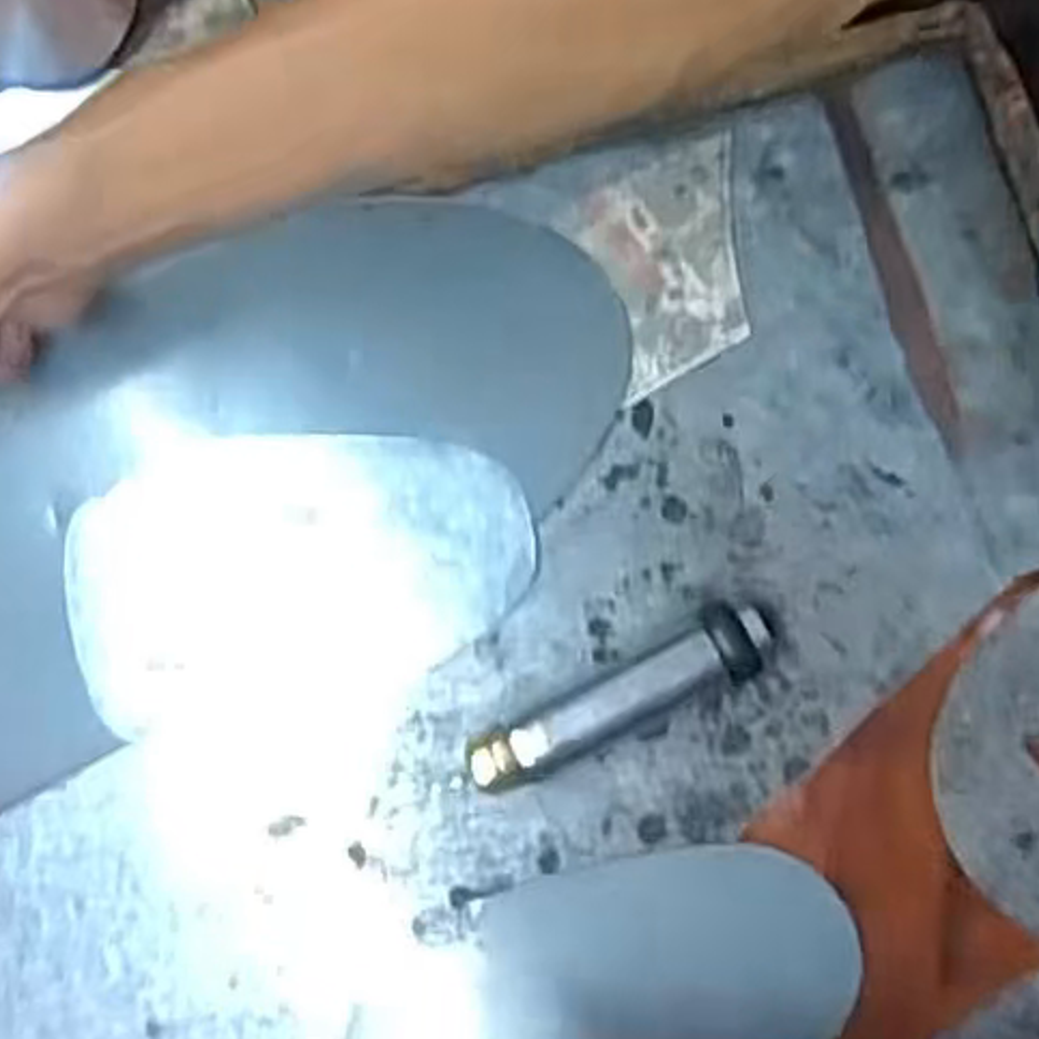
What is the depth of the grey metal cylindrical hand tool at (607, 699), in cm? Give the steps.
Opposite edges: (468, 774), (775, 619)
Physical size parallel to the image plane ≈ 11.4 cm
Size in the image = √((775 - 468)² + (774 - 619)²) = 344 px
Focal length ≈ 1380 px
Distance from the camera = focal length · physical size / size in the image = 1380 · 11.4 / 344 = 45.7 cm
